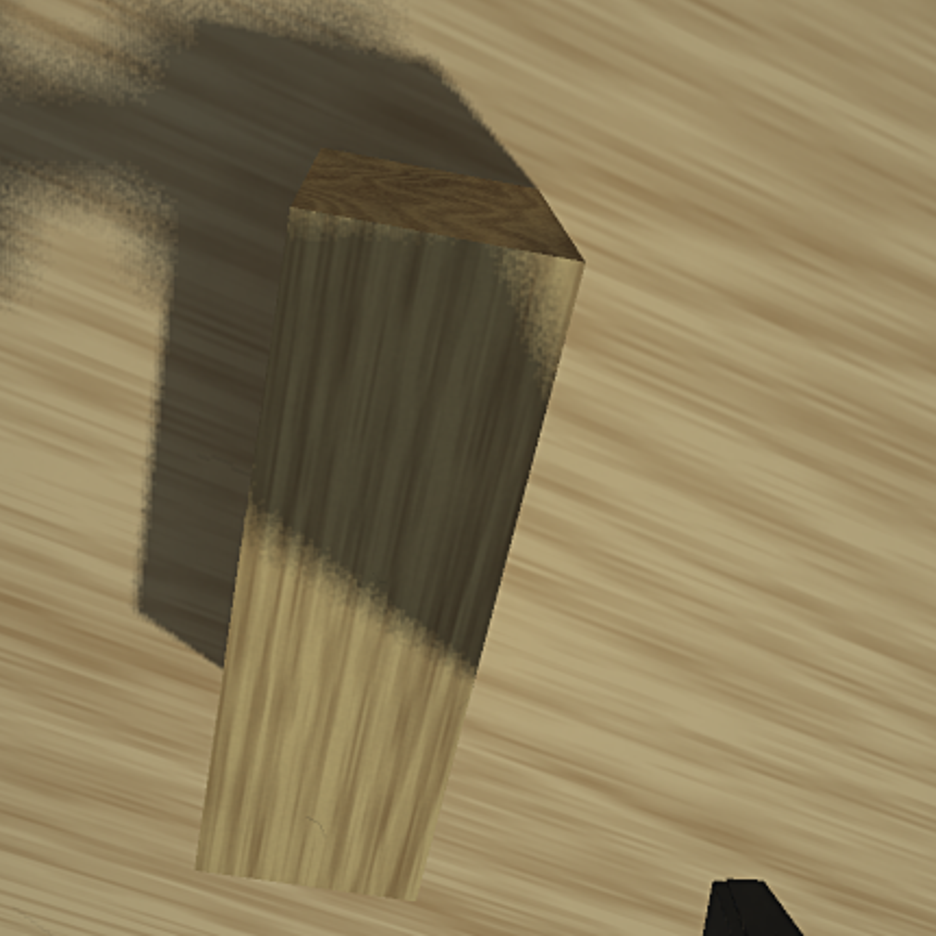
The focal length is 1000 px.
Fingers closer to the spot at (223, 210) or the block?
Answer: The block
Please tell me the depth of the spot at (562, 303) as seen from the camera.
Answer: Approximately 10.9 centimetres
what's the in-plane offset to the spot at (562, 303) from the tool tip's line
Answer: Right 2.8 centimetres, up 6.6 centimetres
